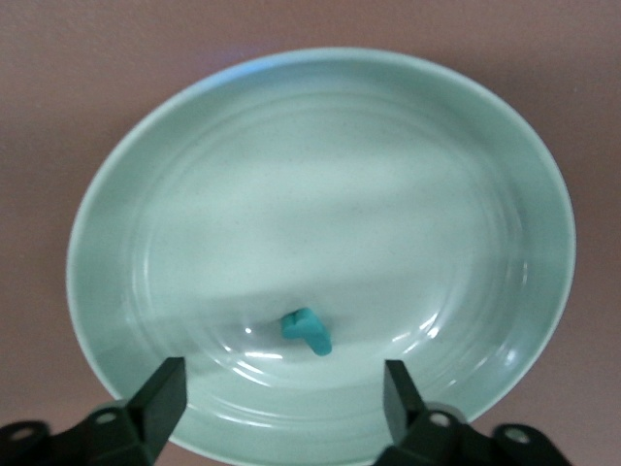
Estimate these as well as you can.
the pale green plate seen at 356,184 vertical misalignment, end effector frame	up 0.081 meters
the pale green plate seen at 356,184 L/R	right
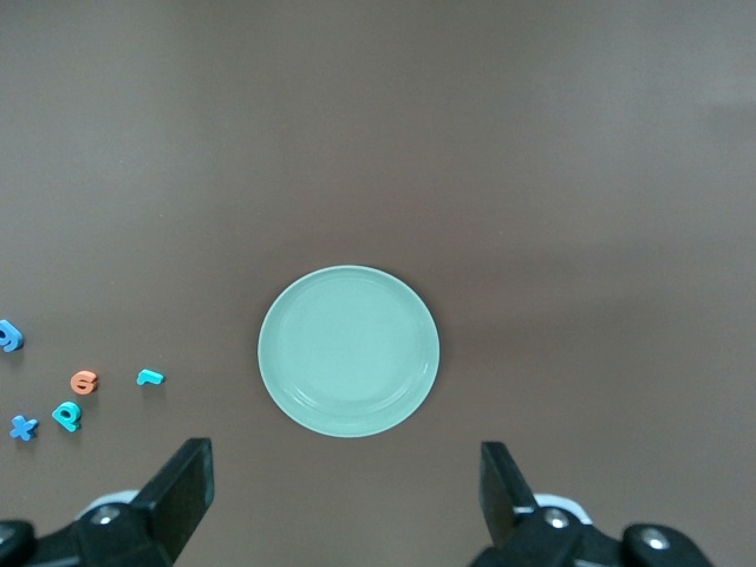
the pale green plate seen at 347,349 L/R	left
